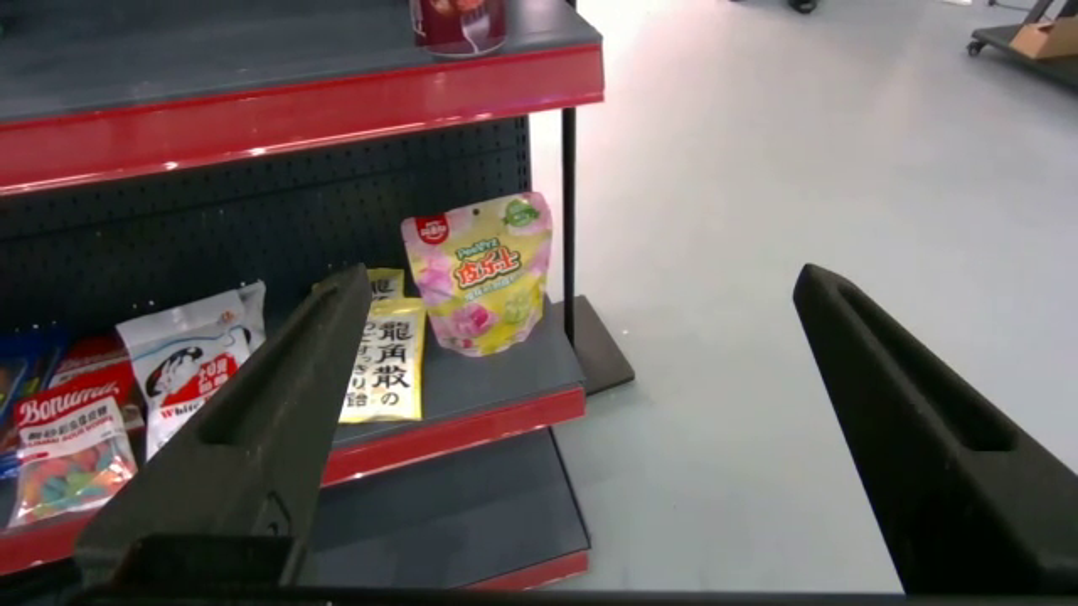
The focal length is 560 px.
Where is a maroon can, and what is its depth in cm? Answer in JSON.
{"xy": [458, 26], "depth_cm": 36.2}
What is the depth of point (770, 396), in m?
1.310
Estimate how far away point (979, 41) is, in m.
2.532
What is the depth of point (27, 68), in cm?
38.4
